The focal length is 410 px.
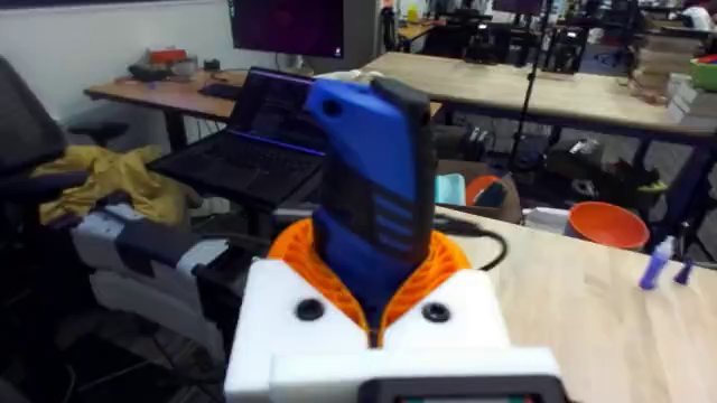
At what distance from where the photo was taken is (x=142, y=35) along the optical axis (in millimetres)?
1952

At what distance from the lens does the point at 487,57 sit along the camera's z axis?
2.365 metres

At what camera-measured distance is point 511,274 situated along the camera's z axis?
69.2cm

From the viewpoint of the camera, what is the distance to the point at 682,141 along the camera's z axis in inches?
65.96

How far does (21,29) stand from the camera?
1.508 meters

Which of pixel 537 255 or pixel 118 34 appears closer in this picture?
pixel 537 255

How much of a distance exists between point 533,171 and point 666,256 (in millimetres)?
1873

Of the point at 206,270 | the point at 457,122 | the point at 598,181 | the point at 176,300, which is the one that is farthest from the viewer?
the point at 457,122

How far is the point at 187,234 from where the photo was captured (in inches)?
16.80

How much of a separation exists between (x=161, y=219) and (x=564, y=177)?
6.997 ft

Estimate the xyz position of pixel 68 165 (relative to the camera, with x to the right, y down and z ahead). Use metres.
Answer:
(-1.058, -0.109, 1.469)

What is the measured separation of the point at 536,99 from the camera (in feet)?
6.207

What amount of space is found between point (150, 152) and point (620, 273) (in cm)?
156.9

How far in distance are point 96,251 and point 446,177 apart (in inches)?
31.86

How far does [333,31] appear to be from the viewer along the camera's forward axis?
1.656m

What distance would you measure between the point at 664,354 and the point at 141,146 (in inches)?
88.04

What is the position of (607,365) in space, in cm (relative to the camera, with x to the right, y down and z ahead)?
(32.7, 22.9, 54.8)

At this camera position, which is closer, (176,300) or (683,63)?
(176,300)

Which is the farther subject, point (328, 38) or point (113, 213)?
point (328, 38)

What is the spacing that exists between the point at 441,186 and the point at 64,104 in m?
1.641

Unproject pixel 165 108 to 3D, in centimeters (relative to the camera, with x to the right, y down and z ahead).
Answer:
(-80.4, -35.6, 166.1)

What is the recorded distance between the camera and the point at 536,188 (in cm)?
234.0

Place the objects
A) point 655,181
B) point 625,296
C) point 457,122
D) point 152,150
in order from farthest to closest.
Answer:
point 457,122 > point 655,181 > point 152,150 > point 625,296
